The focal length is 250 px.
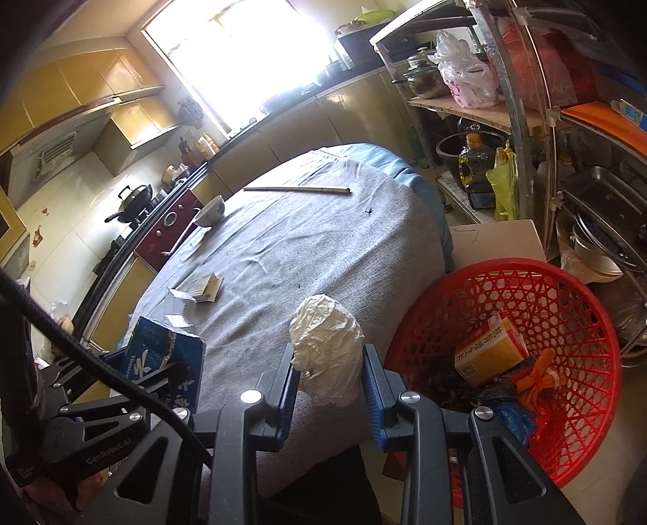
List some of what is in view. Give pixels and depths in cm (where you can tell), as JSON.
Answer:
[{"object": "crumpled white paper wad", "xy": [326, 347], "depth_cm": 10.4}, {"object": "red plastic mesh basket", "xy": [566, 282]}]

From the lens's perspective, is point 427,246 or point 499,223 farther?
point 499,223

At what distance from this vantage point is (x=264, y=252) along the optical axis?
1.235 feet

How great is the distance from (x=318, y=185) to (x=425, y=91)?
62.4cm

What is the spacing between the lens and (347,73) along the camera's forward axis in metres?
1.151

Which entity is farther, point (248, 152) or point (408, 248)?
point (248, 152)

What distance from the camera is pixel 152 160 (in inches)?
62.21

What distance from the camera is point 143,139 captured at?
1.189 metres

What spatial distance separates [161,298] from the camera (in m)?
0.561

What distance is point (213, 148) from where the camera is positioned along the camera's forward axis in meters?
1.749

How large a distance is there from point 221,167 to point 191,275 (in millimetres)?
1334

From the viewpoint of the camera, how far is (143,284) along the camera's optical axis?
80.1cm

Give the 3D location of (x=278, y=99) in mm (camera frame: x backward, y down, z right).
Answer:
(-1289, -1232, -326)

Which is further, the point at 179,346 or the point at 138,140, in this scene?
the point at 138,140

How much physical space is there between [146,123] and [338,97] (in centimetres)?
146.0

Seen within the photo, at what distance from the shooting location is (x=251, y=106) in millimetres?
1672

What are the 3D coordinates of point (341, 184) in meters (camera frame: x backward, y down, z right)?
(-0.398, -0.170, 0.023)
